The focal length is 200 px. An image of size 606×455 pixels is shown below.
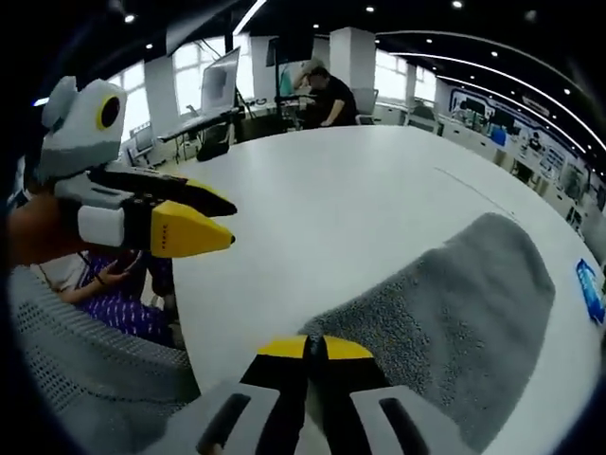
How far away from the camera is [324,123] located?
164.0 cm

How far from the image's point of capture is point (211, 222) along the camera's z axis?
10.0 centimetres

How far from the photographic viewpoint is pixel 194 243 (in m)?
0.093

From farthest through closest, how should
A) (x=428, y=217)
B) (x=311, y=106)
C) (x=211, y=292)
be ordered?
(x=311, y=106)
(x=428, y=217)
(x=211, y=292)

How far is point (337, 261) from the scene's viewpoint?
0.198 m

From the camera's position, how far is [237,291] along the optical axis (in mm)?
172

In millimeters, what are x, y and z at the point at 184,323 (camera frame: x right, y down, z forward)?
(-116, 73, 144)

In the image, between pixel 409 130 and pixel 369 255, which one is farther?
pixel 409 130

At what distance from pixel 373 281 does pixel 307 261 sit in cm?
6.8

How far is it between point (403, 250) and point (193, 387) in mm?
243

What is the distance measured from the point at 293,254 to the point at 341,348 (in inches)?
4.90

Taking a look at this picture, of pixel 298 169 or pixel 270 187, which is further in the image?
pixel 298 169

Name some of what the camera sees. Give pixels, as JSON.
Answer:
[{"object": "seated person", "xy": [118, 294]}, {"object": "grey mesh chair", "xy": [85, 378]}]

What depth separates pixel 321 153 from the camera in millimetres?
445

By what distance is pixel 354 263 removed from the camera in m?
0.195

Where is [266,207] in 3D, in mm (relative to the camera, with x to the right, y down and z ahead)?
(-64, -51, 271)

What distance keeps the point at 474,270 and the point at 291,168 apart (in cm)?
35.5

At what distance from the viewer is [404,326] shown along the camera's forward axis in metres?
0.136
